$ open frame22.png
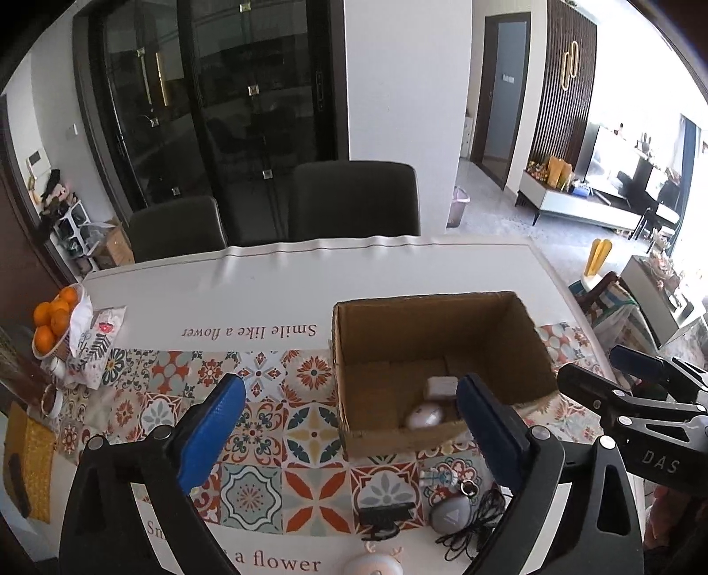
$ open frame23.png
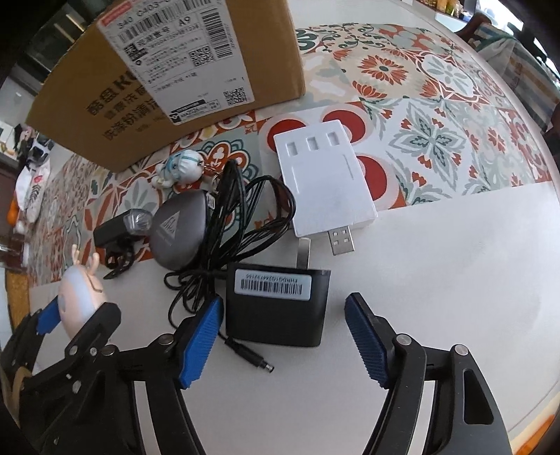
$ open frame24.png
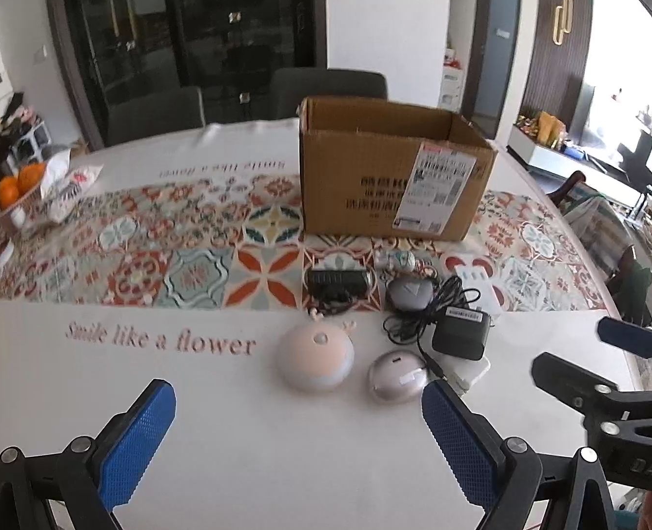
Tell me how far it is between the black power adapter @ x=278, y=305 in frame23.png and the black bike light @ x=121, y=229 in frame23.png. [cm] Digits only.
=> 14.4
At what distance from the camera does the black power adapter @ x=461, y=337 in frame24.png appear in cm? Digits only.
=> 25.2
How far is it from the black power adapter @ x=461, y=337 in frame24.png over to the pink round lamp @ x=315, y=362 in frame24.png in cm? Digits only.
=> 13.7
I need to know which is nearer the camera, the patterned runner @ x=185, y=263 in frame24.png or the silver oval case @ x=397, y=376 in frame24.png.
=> silver oval case
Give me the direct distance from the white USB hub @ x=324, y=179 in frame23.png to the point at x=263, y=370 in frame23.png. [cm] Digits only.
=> 12.9
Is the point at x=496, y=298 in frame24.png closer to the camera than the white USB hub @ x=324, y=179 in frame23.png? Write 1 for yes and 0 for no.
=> 0
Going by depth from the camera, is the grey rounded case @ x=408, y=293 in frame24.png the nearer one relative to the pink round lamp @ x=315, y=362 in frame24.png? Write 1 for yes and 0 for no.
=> 0
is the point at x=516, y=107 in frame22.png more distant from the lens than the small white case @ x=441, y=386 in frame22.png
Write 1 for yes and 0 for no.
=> 1
